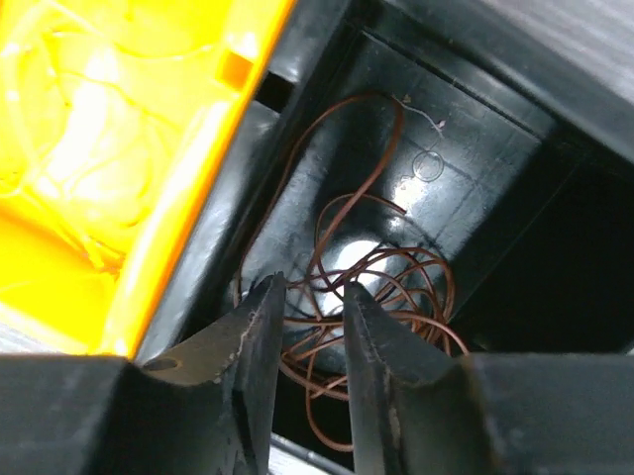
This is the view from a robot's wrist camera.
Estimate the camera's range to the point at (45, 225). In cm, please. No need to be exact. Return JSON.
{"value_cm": 19}
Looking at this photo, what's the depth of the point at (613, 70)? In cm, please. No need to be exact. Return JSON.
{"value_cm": 15}
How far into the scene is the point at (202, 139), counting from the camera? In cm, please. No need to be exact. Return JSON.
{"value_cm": 10}
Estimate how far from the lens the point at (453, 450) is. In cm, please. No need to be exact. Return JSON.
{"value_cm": 4}
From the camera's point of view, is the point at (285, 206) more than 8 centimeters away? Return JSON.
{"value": true}
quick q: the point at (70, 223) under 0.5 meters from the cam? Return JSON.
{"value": true}
